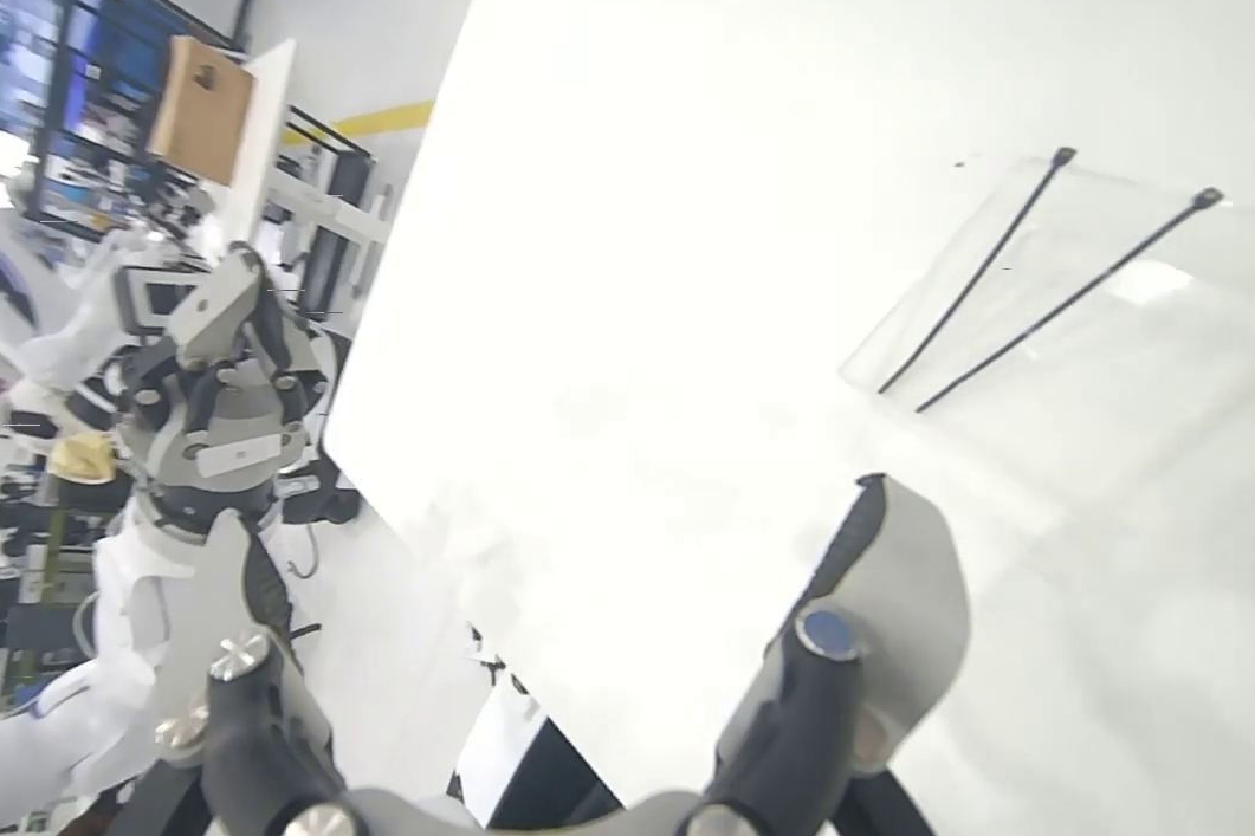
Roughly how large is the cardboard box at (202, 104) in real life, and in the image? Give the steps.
True size: about 31.4 cm
Opposite edges: (187, 171), (215, 48)
Apparent size = sqrt((215 - 187)^2 + (171 - 48)^2) = 126 px
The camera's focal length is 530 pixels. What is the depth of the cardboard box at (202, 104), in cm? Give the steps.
Distance = focal length * true size / apparent size = 530 * 31.4 / 126 = 132.1 cm
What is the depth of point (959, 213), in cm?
23.1
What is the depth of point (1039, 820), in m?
0.179
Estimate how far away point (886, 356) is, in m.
0.242
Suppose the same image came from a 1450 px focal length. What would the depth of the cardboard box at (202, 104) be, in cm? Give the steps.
Distance = focal length * true size / apparent size = 1450 * 31.4 / 126 = 361.3 cm
